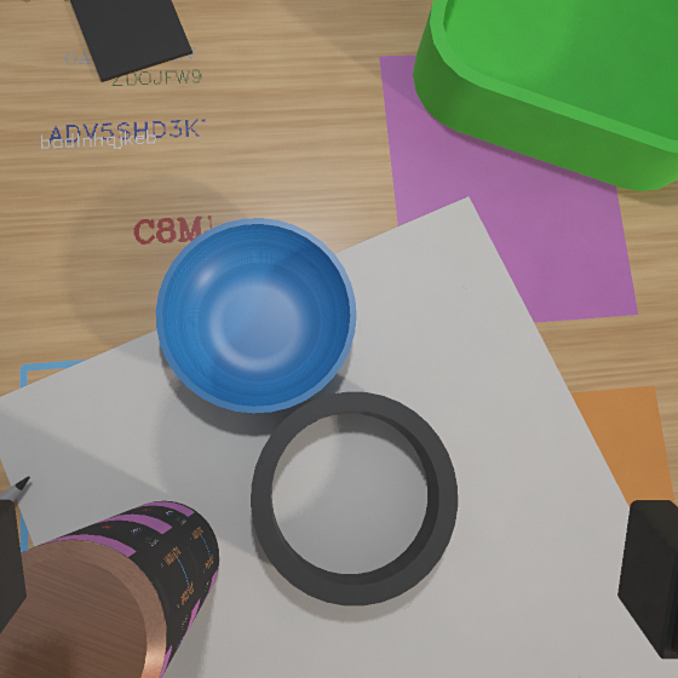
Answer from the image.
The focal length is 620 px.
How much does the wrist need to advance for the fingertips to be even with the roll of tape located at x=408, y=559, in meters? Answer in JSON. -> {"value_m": 0.151}
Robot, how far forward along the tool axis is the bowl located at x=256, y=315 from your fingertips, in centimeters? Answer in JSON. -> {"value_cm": 20.7}
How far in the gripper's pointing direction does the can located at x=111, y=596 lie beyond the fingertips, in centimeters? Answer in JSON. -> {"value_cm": 4.5}
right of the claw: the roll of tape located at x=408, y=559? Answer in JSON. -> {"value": true}
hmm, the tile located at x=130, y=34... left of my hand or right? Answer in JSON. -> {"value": "left"}
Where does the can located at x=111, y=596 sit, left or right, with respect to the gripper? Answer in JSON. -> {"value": "left"}
